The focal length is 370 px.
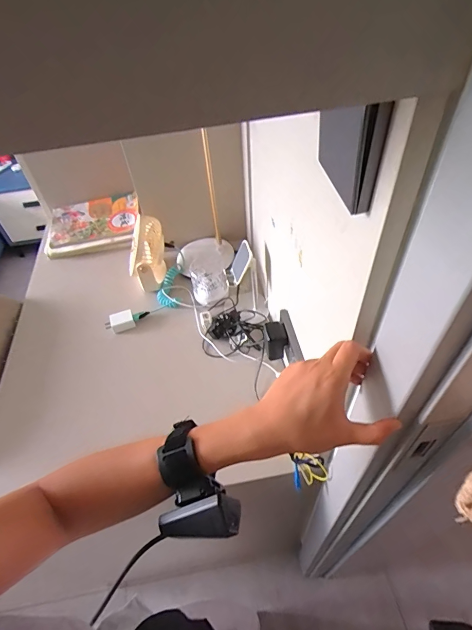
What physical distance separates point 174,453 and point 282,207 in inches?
24.01

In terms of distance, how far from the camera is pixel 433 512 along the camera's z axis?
1.11 meters

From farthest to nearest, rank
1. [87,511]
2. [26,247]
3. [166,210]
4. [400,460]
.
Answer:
[26,247], [166,210], [400,460], [87,511]

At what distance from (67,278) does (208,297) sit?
46.2 cm

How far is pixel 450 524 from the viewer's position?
1.09 m

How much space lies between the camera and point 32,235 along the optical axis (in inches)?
88.48

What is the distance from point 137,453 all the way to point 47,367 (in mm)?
647

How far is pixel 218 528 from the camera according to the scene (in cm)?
30.2

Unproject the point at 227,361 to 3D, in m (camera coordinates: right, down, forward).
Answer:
(-0.018, 0.100, 0.803)

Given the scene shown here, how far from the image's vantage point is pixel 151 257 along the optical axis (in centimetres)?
86.7

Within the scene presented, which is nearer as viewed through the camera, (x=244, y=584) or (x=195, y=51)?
(x=195, y=51)

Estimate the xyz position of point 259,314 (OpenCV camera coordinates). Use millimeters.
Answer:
(54, -1, 838)

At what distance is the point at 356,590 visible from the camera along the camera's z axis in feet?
3.68

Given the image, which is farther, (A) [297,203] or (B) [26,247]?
(B) [26,247]

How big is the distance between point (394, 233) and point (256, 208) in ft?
2.00

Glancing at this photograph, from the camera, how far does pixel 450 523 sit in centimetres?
108.8

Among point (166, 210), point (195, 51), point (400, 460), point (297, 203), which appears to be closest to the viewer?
point (195, 51)

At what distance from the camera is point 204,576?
1.16 metres

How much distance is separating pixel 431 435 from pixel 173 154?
0.67 m

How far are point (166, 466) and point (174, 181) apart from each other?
67.5cm

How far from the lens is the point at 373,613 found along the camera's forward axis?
1091 mm

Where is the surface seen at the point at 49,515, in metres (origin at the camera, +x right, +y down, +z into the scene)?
(-0.165, 0.178, 0.328)

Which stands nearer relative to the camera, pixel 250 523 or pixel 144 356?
pixel 144 356
